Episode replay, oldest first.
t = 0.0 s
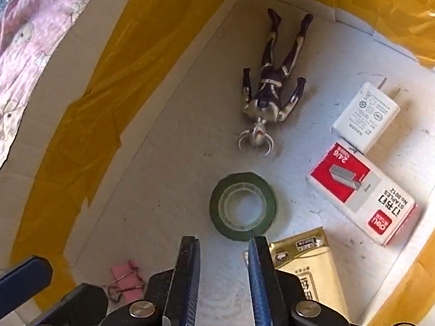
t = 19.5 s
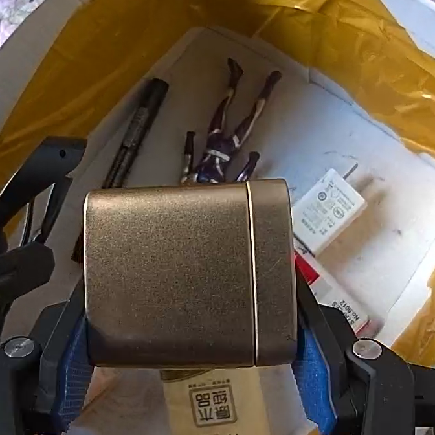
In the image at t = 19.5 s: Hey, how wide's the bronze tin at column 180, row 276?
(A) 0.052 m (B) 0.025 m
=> A
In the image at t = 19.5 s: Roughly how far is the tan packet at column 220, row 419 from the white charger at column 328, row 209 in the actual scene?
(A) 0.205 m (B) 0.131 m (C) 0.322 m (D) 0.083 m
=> B
